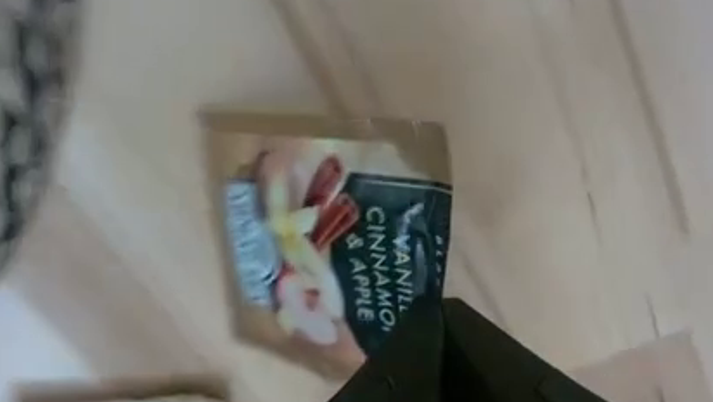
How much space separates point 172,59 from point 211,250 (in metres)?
0.054

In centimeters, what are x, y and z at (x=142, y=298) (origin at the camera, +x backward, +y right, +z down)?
(-17.4, -6.5, 3.0)

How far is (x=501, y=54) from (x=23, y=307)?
160 millimetres

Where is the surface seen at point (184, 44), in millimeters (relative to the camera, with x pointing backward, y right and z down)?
(-142, -42, -39)

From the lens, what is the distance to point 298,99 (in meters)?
0.147

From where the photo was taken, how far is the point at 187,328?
0.584 ft

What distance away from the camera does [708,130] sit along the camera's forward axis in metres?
0.144

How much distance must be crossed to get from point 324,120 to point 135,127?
1.96 inches

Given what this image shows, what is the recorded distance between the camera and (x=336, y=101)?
14.6cm

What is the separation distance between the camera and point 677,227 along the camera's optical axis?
0.156 metres

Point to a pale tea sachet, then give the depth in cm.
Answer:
(331, 243), 15.6 cm

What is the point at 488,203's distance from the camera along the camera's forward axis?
0.156 metres

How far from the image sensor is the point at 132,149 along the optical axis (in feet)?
0.507

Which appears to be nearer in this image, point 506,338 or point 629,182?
point 506,338

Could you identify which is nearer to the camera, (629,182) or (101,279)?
(629,182)

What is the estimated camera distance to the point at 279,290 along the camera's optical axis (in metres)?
0.167

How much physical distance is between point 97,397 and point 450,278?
0.413ft

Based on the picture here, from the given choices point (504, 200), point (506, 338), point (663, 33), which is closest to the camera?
point (506, 338)
